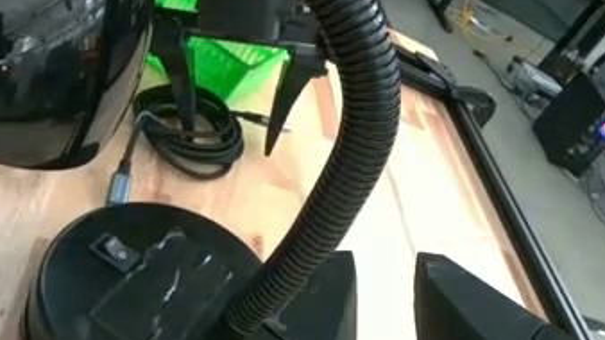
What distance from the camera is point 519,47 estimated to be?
184.96 inches

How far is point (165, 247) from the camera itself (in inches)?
12.07

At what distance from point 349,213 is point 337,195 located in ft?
0.034

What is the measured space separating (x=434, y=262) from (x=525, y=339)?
0.032 meters

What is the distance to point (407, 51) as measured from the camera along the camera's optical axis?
2.612 ft

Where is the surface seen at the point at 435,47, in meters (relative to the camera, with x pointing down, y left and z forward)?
(-0.820, -0.896, 3.865)

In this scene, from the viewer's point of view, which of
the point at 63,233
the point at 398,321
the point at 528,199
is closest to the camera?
the point at 63,233

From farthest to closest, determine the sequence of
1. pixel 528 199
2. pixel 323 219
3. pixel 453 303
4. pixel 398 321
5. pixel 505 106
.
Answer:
pixel 505 106 > pixel 528 199 > pixel 398 321 > pixel 323 219 > pixel 453 303

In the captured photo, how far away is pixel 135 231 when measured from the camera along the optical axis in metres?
0.305

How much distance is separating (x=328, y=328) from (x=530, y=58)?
4946 millimetres

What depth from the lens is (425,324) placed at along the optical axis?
0.097 metres

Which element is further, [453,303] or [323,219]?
[323,219]

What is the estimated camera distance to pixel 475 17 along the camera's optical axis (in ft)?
15.903

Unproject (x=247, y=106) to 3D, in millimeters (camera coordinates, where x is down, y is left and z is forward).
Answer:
(-56, 47, 520)

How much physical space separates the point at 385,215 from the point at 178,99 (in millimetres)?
197

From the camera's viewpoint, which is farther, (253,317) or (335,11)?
(253,317)

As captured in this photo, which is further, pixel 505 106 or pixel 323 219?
pixel 505 106

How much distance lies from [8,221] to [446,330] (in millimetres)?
287

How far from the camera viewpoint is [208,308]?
0.952 ft

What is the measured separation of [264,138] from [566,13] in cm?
503.9

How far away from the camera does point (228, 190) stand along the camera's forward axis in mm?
417

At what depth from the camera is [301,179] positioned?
0.472 meters

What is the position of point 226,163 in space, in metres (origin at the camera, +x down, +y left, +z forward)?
(-0.004, 0.054, 0.429)
